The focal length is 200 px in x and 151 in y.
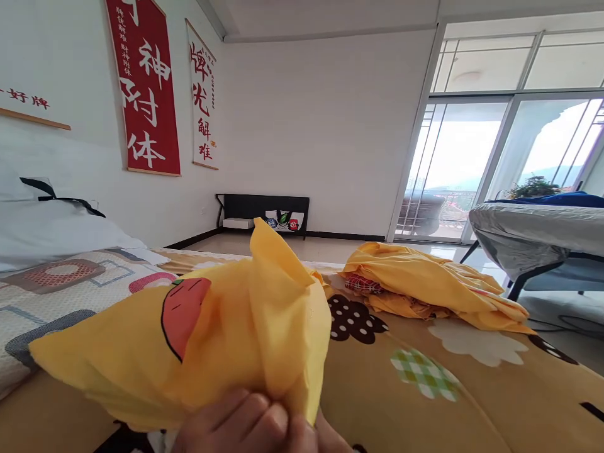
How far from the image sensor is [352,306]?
62.0 centimetres

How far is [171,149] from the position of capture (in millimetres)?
1506

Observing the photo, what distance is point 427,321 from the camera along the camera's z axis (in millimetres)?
579

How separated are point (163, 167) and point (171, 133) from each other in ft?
1.20

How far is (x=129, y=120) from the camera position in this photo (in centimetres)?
113.1

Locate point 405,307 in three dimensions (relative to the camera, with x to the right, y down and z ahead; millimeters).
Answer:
(286, 304, 584)

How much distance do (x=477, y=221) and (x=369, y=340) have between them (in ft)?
4.67

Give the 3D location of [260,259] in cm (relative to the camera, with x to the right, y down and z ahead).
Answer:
(-4.7, 4.8, 21.1)

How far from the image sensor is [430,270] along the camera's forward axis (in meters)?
0.54

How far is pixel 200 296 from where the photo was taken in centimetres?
18.4

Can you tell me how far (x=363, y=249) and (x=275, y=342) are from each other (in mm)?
695

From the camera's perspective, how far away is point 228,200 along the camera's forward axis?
251.8 cm

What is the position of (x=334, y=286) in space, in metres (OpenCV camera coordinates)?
(0.115, 0.297, 0.748)

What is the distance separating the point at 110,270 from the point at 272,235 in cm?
57.4

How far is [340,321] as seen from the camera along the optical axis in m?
0.55

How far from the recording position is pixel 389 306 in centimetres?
59.4
